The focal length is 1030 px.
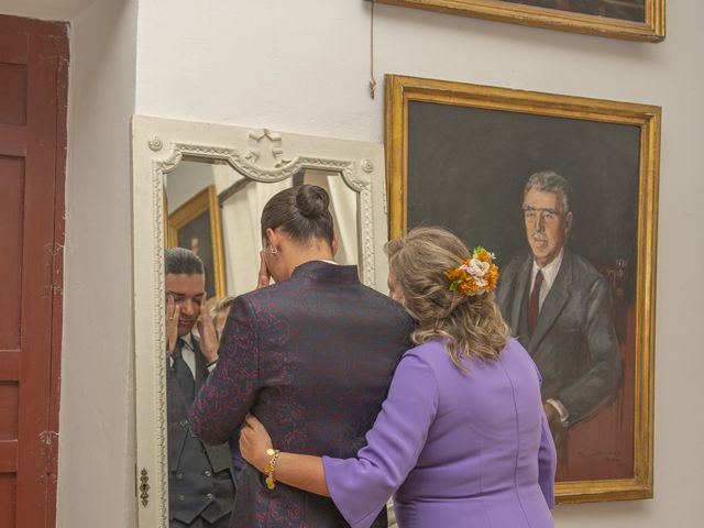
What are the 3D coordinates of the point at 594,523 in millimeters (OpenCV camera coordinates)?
(1116, 1192, 4734)

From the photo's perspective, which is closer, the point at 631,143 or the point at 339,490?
the point at 339,490

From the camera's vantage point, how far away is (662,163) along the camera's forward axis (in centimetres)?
498

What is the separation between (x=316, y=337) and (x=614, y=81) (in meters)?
2.69

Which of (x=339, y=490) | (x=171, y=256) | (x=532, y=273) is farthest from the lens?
(x=532, y=273)

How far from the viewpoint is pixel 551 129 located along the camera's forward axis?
184 inches

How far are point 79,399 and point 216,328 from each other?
2.51ft

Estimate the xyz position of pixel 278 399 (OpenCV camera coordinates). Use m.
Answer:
(-0.20, 0.37, 2.78)

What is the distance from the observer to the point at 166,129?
378 cm

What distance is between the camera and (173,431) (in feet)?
12.0

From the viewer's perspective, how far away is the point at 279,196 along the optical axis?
9.77 ft

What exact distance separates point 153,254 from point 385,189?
1036 millimetres

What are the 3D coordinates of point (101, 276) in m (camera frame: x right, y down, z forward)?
(-0.98, 0.05, 4.04)

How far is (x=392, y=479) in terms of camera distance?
9.07ft

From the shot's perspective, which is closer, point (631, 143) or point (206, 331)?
point (206, 331)

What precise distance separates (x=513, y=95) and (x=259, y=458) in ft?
7.87

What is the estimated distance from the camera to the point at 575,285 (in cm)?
470

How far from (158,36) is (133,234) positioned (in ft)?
2.51

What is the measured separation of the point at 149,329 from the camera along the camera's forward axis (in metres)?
3.65

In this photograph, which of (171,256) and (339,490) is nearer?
(339,490)

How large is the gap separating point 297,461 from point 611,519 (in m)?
2.51

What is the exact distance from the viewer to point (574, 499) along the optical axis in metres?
4.63

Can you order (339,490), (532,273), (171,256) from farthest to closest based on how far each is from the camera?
(532,273), (171,256), (339,490)
